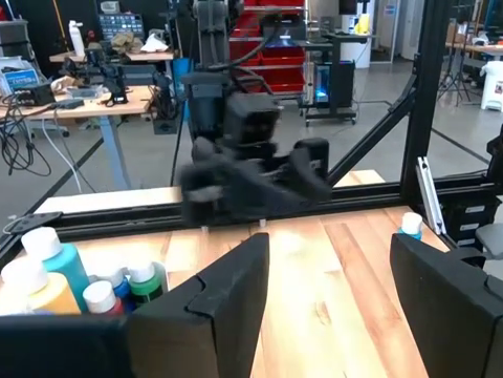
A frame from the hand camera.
Q: If this photo were rotated 90 degrees counterclockwise, would the green paint bottle seen at column 146, row 281 end up above or below the yellow bottle seen at column 37, row 284?
A: above
Q: To push the green paint bottle seen at column 146, row 281 off the farther of the photo's left and right edges, which side of it do I poke, right or left?
A: left
Q: Which of the gripper's sides, right or left, faces away from the white-capped blue bottle seen at column 58, row 255 from the wrist camera's view?
A: right
